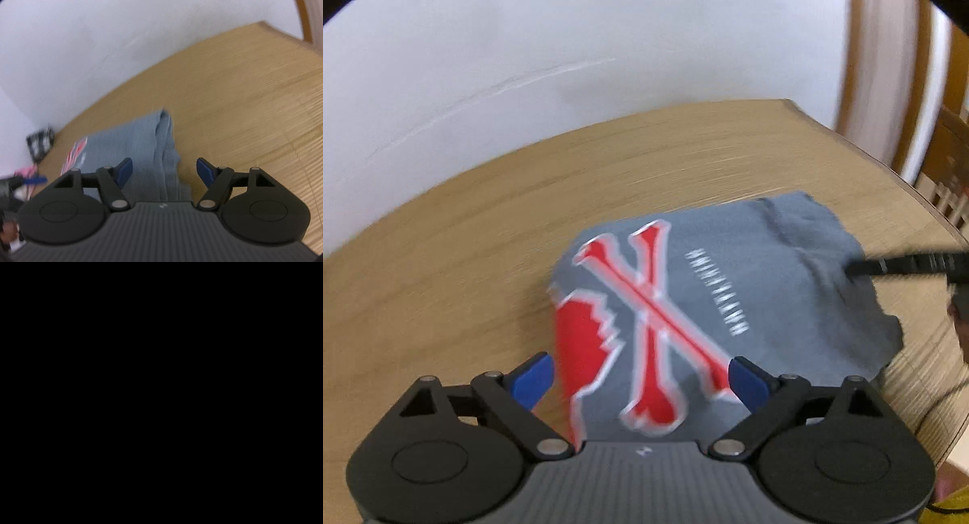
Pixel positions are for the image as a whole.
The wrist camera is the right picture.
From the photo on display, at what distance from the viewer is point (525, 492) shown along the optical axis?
4.3 centimetres

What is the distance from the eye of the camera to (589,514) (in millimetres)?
40

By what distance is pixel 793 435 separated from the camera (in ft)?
0.193

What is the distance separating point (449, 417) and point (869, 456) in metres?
0.106

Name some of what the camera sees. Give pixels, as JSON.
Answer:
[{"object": "grey T-shirt", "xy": [727, 307]}, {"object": "white wall", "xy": [525, 73]}, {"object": "wooden table", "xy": [484, 250]}]

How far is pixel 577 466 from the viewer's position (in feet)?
0.171

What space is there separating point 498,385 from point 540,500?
0.169ft

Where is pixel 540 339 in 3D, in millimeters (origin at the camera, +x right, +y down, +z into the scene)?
(-101, 53, 269)

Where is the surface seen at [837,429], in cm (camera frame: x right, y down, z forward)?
(4.7, 3.6, 5.7)

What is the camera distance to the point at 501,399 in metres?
0.076

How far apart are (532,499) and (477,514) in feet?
0.037

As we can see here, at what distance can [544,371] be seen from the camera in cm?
12.0

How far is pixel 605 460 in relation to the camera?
0.180 ft

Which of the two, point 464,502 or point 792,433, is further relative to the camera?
point 792,433

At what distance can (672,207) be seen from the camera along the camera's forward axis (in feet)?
1.155
